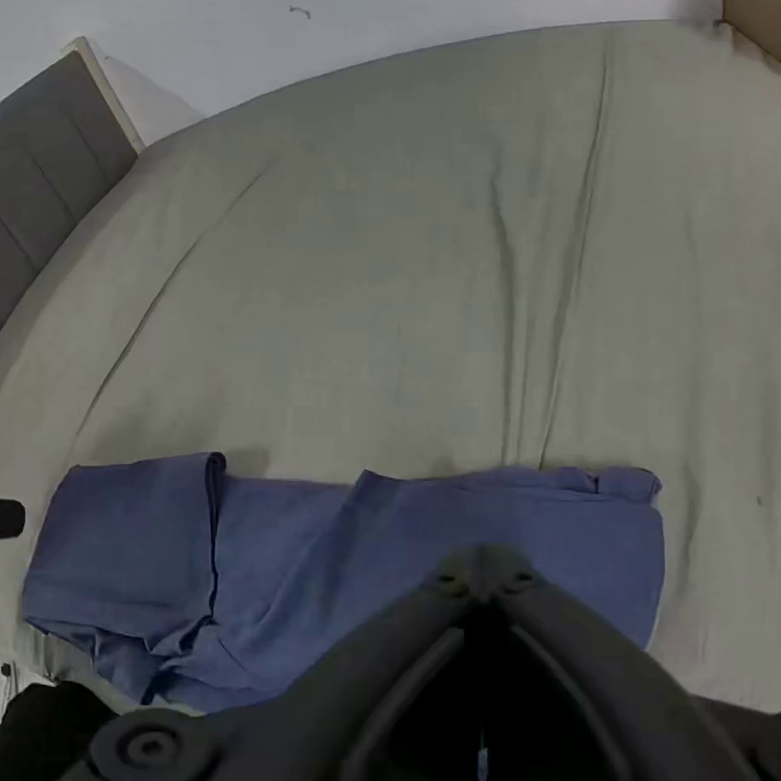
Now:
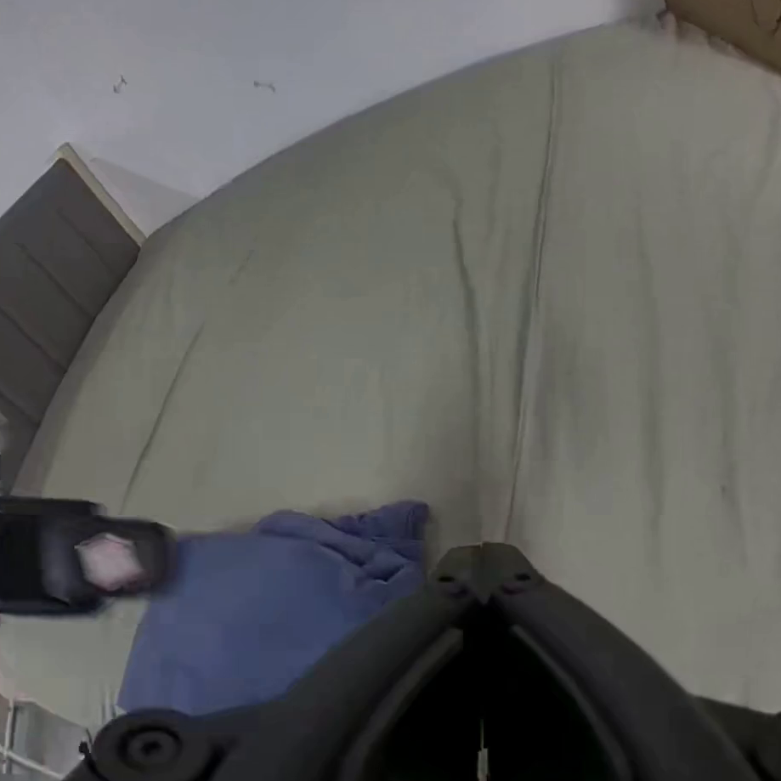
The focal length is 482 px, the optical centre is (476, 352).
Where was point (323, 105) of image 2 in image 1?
[357, 43]
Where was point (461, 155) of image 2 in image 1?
[503, 115]
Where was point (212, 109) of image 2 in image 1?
[241, 26]
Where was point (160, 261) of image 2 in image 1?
[157, 173]
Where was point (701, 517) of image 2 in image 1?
[737, 520]
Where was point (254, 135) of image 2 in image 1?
[279, 61]
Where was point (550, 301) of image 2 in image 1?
[593, 275]
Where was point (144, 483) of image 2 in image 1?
[109, 399]
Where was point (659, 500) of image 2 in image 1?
[697, 496]
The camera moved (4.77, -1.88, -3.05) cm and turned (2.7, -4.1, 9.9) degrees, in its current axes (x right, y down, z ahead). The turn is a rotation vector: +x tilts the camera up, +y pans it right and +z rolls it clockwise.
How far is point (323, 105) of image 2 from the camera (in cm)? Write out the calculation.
In image 1: (357, 43)
Lens distortion: too large to triangulate
Depth by eye: about 101.4 cm
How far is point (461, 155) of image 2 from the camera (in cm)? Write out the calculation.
In image 1: (503, 115)
Lens distortion: too large to triangulate
Depth by eye: about 64.5 cm
